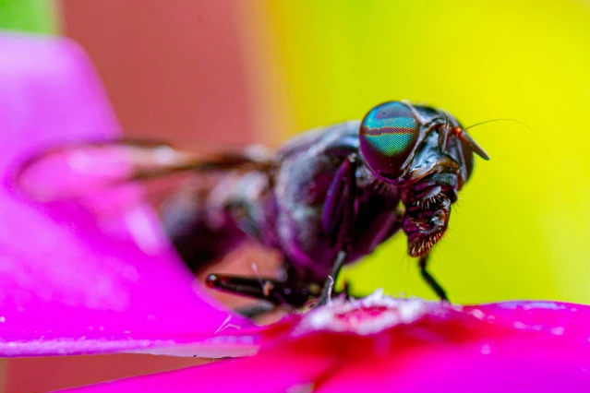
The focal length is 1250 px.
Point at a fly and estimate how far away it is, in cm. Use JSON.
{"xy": [291, 194], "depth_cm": 3.1}
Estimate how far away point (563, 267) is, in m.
0.037
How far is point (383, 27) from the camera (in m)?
0.043
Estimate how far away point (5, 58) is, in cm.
3.2
